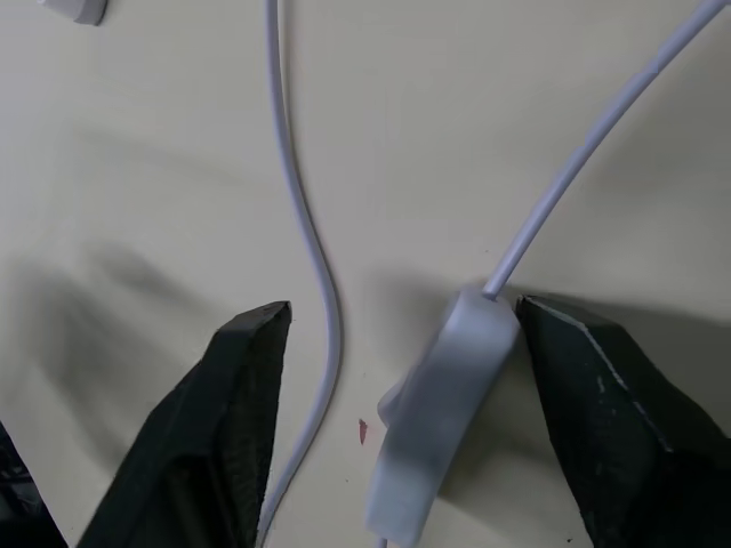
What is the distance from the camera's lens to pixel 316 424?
14.9 cm

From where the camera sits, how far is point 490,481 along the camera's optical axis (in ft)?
0.361

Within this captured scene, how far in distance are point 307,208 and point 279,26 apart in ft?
0.223

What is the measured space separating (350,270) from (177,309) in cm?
9.5

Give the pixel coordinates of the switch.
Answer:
(447, 424)

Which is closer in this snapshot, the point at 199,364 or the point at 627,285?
the point at 199,364

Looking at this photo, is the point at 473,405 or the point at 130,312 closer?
the point at 473,405

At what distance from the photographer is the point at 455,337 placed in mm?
92

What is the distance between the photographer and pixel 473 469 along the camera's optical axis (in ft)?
0.370

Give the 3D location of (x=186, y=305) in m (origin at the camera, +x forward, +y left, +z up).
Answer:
(0.193, 0.074, -0.014)

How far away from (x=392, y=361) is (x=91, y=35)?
0.256 meters

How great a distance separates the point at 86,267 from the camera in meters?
0.248

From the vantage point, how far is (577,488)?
0.252ft

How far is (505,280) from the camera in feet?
0.317

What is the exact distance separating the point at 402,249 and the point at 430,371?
0.149 ft

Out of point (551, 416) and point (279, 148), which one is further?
point (279, 148)

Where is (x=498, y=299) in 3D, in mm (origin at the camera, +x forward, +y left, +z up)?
(96, -30, -6)

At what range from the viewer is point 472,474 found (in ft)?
0.370
